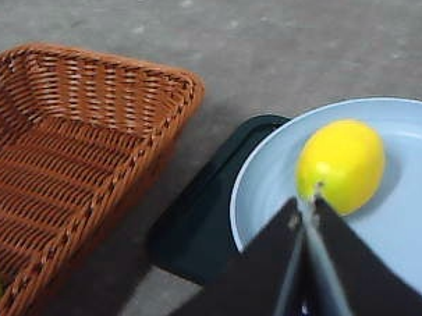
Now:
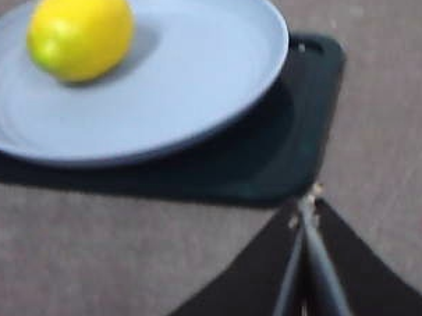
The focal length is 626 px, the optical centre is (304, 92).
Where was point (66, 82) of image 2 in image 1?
hidden
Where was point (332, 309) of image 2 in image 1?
on the gripper
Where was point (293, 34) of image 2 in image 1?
out of view
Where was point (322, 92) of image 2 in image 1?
out of view
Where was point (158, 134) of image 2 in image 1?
hidden
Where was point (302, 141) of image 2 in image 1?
out of view
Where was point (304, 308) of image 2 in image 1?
on the gripper
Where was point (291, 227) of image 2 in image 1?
on the gripper
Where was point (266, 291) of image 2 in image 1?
on the gripper
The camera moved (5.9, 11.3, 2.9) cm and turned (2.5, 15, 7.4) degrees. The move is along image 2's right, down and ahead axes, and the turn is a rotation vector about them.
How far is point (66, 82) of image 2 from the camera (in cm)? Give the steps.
Same point in image 1: hidden, so can't triangulate
Depth: about 39.4 cm
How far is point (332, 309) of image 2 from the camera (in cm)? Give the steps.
Same point in image 1: it moves with the camera, so can't triangulate
Depth: about 9.4 cm
